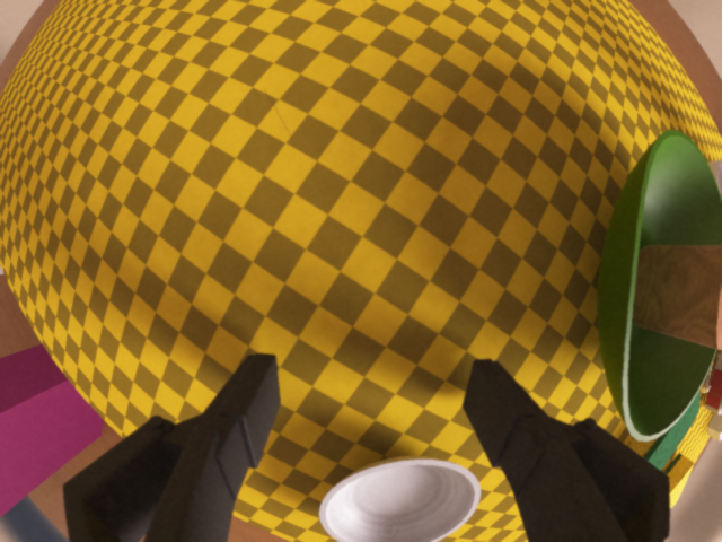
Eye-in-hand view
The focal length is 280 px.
Compute the depth of the bowl at [401, 501] in camera coordinates.
Around 0.112 metres.
Where along the depth axis is the spot at pixel [130, 97], counting from the camera?
Its depth is about 0.098 metres.
Using depth, how far is the bowl at [401, 501] from the cylinder at [668, 293]?
Around 0.173 metres.
Give the depth of the spot at pixel [556, 159] relative to the camera.
0.108 metres.
What's the depth of the cylinder at [668, 293] in this frame?
Somewhere near 0.080 metres.
Depth reading at the spot at pixel [364, 47]?
Roughly 0.102 metres from the viewpoint.
In three-dimensional space, how far apart are the spot at pixel [264, 105] and the spot at pixel [129, 175]?
0.077 metres or so.
Report the point-to-point distance between the spot at pixel [364, 47] and the spot at pixel [599, 88].
Looks like 0.148 metres.
